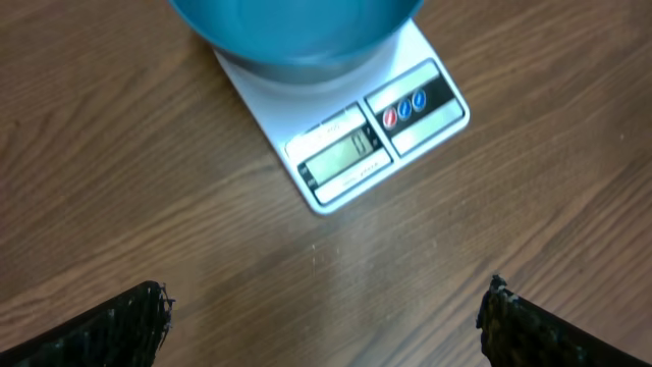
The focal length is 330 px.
<question>To center the gripper on the scale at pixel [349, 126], go left or right?</question>
<answer>My answer: right.</answer>
<question>How far should I advance the hand so its fingertips are level with the scale, in centimetres?</question>
<answer>Approximately 18.0 cm.</answer>
